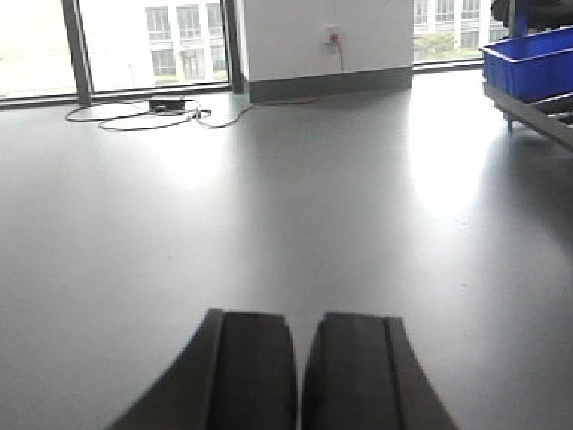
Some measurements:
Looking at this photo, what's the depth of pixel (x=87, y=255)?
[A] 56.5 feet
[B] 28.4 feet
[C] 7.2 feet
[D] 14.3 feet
[C]

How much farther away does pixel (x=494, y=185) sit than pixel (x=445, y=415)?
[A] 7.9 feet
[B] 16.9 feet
[A]

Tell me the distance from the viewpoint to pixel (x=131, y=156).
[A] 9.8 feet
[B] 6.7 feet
[A]

